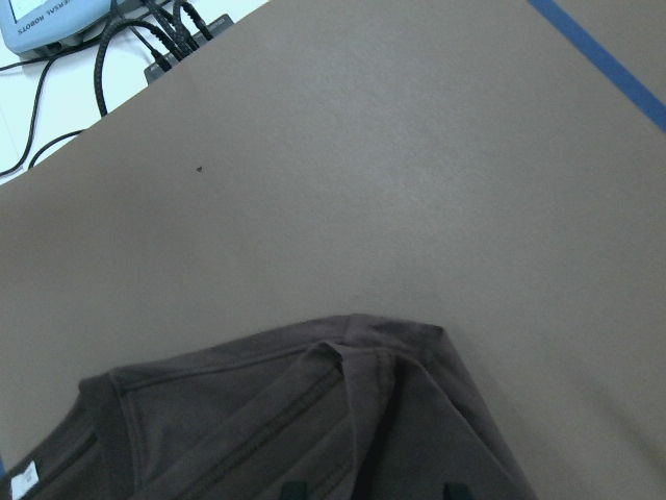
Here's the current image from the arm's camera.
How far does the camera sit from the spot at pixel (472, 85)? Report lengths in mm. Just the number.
258

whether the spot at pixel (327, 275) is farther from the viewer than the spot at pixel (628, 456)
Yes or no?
yes

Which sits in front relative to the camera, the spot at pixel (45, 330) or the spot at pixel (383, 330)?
spot at pixel (383, 330)

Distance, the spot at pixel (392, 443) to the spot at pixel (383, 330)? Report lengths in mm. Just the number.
52

